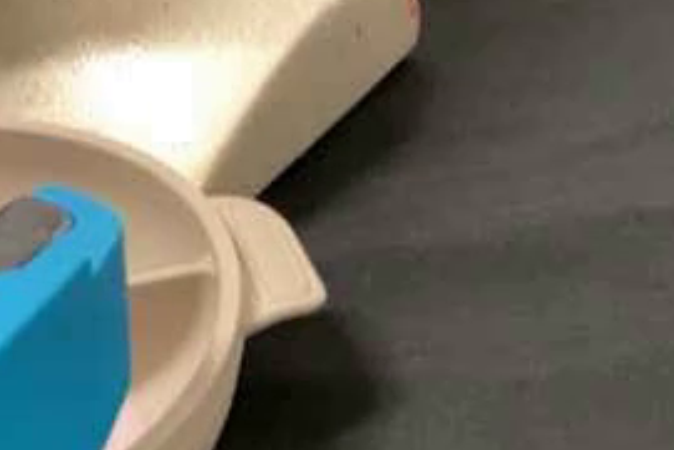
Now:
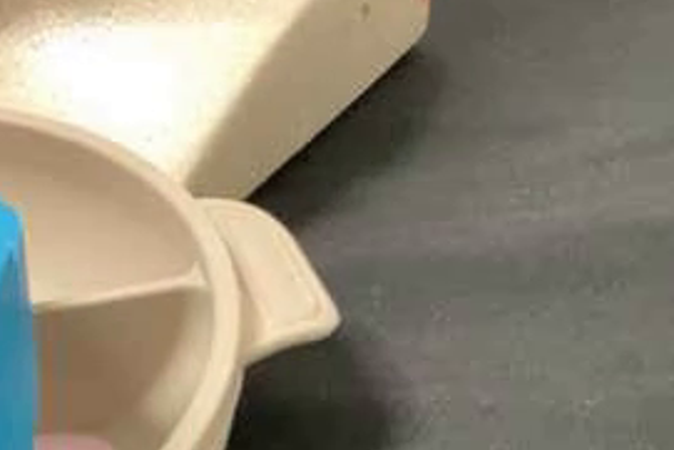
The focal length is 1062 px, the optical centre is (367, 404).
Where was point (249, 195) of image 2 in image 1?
[257, 193]
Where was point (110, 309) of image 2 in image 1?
[141, 294]
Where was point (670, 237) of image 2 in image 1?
[623, 227]
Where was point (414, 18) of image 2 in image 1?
[403, 37]
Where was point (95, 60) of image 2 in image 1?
[125, 82]
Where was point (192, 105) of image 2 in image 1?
[208, 119]
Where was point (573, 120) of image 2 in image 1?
[545, 122]
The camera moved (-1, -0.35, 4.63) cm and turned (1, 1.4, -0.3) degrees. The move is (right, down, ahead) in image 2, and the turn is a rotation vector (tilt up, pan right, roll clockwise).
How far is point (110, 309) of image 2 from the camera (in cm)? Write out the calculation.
In image 1: (141, 294)
Lens distortion: small
With the camera's turn undone = (141, 294) rotated by (-1, -1.4, 0.3) degrees = (115, 311)
Disparity in x = 115 - 110 = 5 px, too small to triangulate
Depth ≈ 21.1 cm
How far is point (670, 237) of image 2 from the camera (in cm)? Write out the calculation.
In image 1: (623, 227)
Lens distortion: small
With the camera's turn undone = (623, 227) rotated by (-1, -1.4, 0.3) degrees = (596, 248)
Disparity in x = 596 - 670 = -74 px
Pixels from centre = 596 - 367 = 229 px
Depth = (focal length × move right - pixels from centre × move ahead) / disparity = (1062 × (-1) - 229 × 4.63) / (-74) = (-1062 - 1060.27) / (-74) = -2122.27 / (-74) = 28.7 cm
